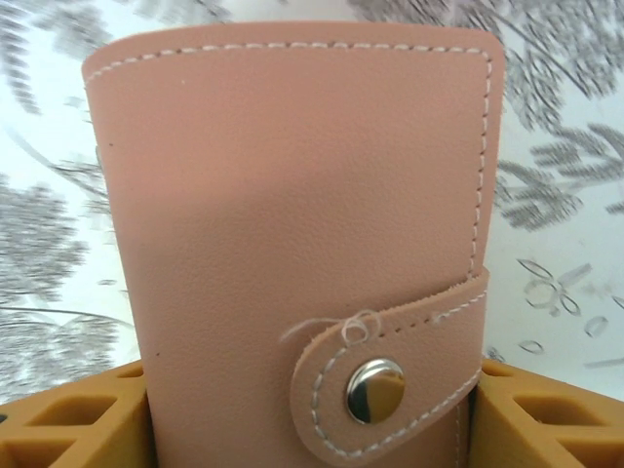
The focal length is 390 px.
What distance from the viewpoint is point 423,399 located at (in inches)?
2.50

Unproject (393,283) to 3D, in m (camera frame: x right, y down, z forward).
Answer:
(0.013, 0.008, 0.060)

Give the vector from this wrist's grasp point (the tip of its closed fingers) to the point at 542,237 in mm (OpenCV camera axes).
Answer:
(65, -33, 15)

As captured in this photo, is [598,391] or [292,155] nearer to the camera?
[292,155]

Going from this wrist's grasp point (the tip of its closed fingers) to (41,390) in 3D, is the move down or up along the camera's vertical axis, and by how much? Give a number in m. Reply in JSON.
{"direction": "down", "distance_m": 0.022}

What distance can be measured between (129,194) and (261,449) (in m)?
0.04

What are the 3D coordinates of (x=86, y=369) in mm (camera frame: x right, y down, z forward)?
(-79, 47, 133)

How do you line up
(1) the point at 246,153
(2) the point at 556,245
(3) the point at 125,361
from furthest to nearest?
(3) the point at 125,361, (2) the point at 556,245, (1) the point at 246,153

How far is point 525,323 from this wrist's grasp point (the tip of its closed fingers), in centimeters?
6.4

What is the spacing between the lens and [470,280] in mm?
65

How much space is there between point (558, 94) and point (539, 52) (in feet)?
0.04

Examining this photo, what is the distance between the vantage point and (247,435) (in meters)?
0.06

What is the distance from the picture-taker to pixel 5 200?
130mm

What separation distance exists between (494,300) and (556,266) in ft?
0.06

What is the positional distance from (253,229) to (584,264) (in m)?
0.10

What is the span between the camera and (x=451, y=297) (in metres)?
0.06

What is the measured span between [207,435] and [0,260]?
118 mm

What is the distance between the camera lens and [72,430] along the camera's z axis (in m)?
0.06

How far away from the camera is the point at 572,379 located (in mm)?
111

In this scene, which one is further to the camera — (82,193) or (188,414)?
(82,193)

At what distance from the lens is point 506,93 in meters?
0.10

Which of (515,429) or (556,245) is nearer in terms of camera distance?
(515,429)

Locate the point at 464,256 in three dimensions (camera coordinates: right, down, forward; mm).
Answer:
(25, 4, 64)

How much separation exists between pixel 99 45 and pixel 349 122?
0.11 meters

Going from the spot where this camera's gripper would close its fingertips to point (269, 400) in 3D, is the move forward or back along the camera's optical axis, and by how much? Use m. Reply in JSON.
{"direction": "back", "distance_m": 0.034}

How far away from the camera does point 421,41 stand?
56 millimetres

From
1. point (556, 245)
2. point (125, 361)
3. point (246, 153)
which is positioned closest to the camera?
point (246, 153)
